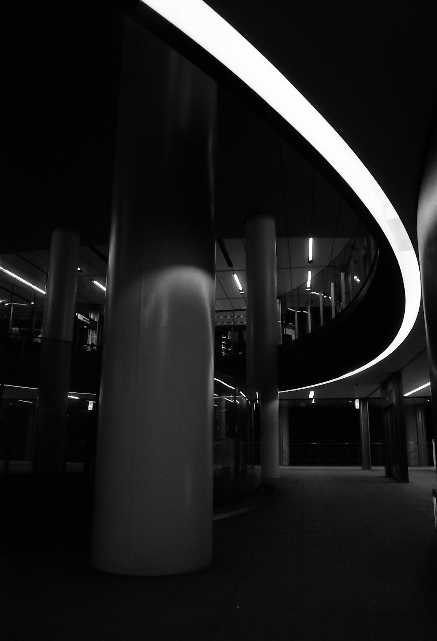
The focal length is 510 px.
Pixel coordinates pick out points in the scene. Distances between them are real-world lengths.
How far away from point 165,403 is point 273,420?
10132 mm

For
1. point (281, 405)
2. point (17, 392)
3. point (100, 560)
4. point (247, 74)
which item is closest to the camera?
point (247, 74)

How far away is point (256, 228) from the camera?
1472 centimetres

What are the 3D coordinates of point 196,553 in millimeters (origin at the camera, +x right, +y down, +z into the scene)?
(-193, 2082, 4551)

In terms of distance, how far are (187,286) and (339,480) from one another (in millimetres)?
13411

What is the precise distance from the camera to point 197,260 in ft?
16.5

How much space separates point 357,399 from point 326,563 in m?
25.8

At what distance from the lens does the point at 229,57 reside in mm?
3656

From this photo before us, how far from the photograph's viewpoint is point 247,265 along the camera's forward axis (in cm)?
1525

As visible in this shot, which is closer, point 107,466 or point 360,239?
point 107,466

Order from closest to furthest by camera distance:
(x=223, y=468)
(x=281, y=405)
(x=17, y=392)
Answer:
(x=17, y=392), (x=223, y=468), (x=281, y=405)

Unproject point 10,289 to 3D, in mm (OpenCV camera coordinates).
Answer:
(-9452, -1430, 23172)

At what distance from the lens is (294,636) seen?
3.05 metres

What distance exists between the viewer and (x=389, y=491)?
12773mm

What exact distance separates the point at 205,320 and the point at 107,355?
3.29 ft

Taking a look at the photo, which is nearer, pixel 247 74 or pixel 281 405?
pixel 247 74

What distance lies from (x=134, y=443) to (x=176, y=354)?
0.88m

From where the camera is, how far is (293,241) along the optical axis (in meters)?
18.7

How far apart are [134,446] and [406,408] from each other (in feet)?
101

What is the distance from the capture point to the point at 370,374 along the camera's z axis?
1778 cm

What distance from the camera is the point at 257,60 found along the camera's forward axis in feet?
12.1

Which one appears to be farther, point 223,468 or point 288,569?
point 223,468

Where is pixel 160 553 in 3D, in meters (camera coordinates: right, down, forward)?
(-0.50, 2.00, 4.38)
